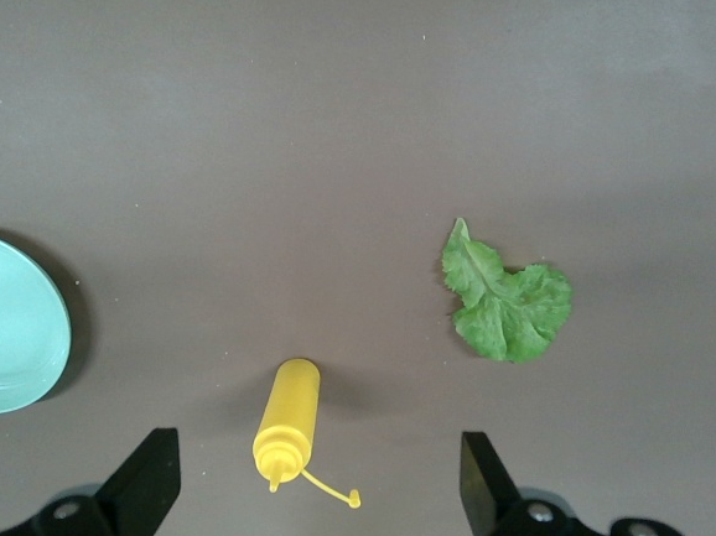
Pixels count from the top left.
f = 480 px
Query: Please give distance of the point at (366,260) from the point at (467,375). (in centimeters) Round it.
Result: 17 cm
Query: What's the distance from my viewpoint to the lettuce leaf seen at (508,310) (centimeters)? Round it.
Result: 49 cm
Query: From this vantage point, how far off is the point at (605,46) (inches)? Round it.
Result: 17 in
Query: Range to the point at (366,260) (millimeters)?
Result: 488 mm
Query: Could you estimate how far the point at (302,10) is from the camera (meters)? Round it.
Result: 0.43 m
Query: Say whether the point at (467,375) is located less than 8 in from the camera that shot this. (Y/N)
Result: N
